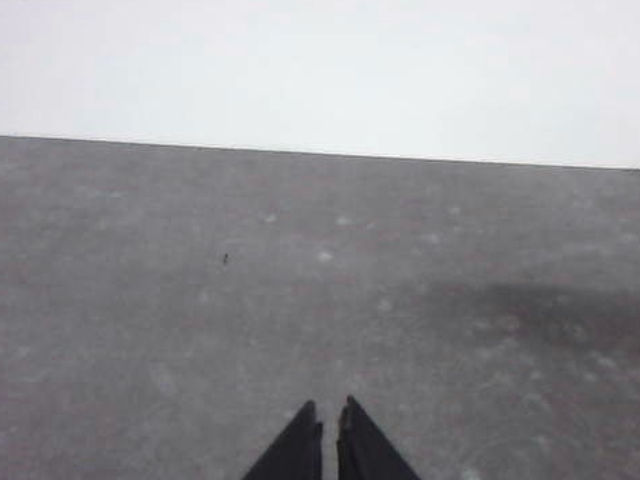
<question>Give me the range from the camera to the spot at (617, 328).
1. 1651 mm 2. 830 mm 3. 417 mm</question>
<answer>3. 417 mm</answer>
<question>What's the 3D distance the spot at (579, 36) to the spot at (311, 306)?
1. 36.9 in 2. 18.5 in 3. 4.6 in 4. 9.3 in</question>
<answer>2. 18.5 in</answer>
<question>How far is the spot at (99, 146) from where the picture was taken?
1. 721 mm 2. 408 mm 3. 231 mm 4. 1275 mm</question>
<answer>1. 721 mm</answer>
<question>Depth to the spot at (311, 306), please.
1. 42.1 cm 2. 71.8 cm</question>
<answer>1. 42.1 cm</answer>
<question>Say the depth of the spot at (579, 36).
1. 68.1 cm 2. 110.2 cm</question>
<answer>1. 68.1 cm</answer>
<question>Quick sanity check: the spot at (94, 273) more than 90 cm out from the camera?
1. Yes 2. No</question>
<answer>2. No</answer>
